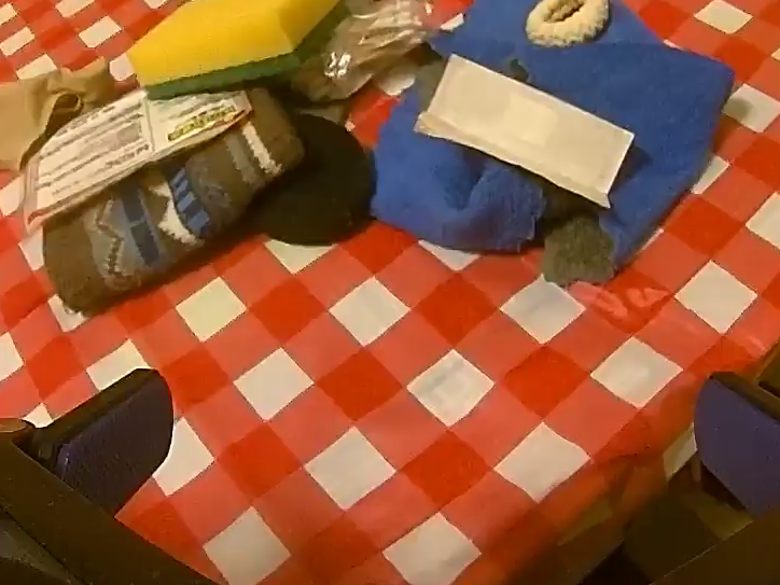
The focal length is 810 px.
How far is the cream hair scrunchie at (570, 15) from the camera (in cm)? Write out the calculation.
Real size ≈ 4.5 cm
Edge pixels: (529, 12), (608, 12)
Size in pixels = 608 - 529 = 79 px
Distance = focal length × real size / size in pixels = 810 × 4.5 / 79 = 46.1 cm
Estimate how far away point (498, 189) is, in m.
0.34
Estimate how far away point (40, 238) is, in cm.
41.6
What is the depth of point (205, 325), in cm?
36.7
